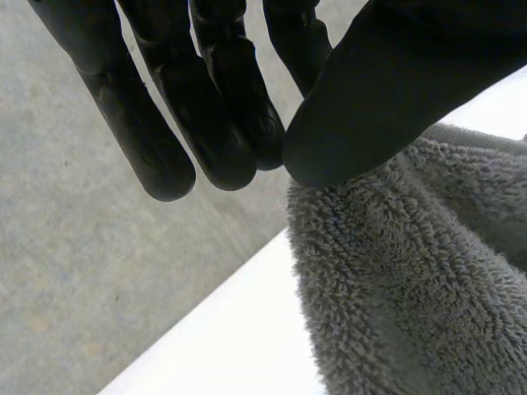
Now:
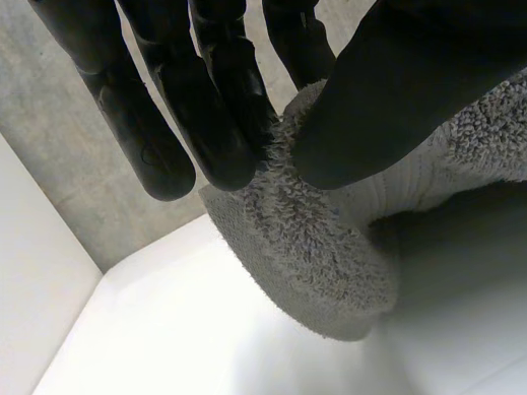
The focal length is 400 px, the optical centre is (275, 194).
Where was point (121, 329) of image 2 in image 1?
out of view
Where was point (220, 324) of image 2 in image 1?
out of view
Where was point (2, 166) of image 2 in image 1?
out of view
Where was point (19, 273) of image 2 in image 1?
out of view
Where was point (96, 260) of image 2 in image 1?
out of view
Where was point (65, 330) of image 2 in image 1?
out of view
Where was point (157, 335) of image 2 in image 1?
out of view
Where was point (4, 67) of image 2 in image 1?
out of view
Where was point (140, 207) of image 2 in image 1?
out of view
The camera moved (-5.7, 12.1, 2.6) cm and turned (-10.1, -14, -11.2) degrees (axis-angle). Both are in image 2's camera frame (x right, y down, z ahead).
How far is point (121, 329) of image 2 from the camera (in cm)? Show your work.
Match in image 1: out of view, so can't triangulate
Estimated depth ≈ 46.3 cm
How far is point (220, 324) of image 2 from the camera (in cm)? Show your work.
Match in image 1: out of view, so can't triangulate
Estimated depth ≈ 38.0 cm
